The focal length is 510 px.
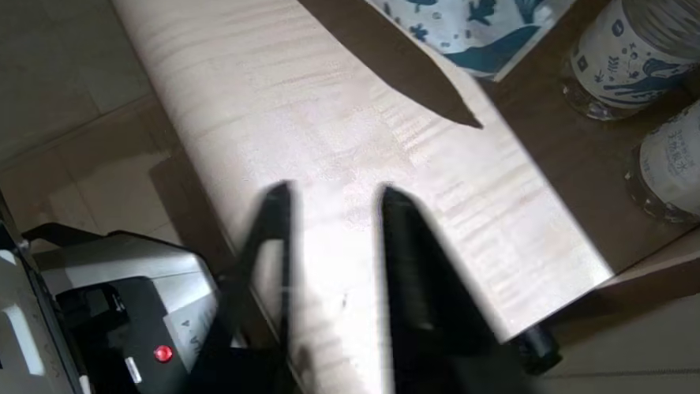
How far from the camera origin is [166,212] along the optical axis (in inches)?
42.71

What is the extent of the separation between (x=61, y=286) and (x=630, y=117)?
0.79 meters

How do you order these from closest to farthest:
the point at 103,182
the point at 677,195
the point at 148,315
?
the point at 677,195 → the point at 148,315 → the point at 103,182

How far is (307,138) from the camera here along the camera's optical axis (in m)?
0.35

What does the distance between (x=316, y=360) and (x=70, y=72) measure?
3.871ft

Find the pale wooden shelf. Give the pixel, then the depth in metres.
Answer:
(293, 101), 0.364 metres

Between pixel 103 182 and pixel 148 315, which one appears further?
pixel 103 182

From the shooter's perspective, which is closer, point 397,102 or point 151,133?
point 397,102

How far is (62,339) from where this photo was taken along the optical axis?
0.44 m

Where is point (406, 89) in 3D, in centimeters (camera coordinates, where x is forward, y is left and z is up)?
(38.2, -4.0, 7.8)

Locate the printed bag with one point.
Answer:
(465, 0)

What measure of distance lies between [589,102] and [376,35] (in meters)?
0.16

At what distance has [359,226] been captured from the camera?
340mm

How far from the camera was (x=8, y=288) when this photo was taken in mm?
373

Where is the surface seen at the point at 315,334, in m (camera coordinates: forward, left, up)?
(0.311, 0.022, -0.085)

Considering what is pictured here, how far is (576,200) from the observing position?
371 millimetres

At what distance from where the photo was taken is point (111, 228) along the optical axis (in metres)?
1.05

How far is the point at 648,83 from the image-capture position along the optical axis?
0.34m

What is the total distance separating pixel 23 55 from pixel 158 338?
882mm
